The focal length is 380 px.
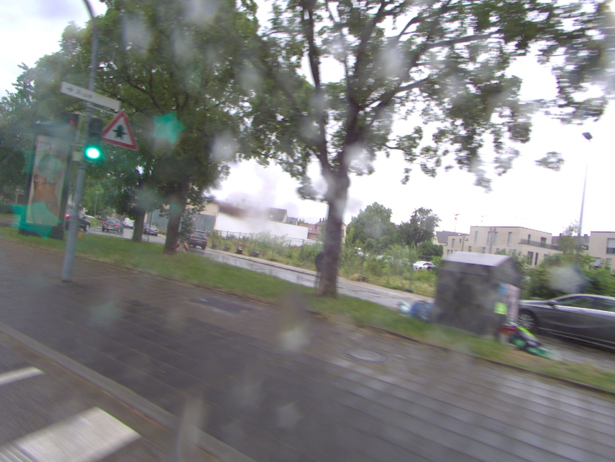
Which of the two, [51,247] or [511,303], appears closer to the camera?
[511,303]

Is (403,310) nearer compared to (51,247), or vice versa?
(403,310)

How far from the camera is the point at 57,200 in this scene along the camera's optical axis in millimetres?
15963

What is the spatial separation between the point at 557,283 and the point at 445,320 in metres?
9.57

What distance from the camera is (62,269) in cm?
920

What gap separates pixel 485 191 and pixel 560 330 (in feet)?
18.6

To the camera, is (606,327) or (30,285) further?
(606,327)

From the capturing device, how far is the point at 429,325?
758 centimetres

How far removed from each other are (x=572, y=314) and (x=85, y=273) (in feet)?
41.7

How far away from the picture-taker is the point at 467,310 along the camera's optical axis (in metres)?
7.44

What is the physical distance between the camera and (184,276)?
382 inches

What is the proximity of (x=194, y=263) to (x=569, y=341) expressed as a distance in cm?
1282

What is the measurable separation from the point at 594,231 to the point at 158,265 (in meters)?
67.3

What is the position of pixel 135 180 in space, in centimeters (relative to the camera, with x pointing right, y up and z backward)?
(-951, 268, -2157)

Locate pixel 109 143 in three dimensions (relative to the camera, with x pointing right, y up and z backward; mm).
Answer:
(-4059, 1737, -8053)

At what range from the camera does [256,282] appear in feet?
36.4

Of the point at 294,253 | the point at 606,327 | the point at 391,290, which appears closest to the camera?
the point at 606,327

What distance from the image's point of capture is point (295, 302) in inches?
307

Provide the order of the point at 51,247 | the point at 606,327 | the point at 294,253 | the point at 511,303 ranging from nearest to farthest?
1. the point at 511,303
2. the point at 606,327
3. the point at 51,247
4. the point at 294,253

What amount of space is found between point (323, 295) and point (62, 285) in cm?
535

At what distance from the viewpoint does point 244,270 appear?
50.7ft

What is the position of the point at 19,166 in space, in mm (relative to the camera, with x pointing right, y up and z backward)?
(-35863, 7690, -49198)

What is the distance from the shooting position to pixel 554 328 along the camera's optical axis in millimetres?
10766
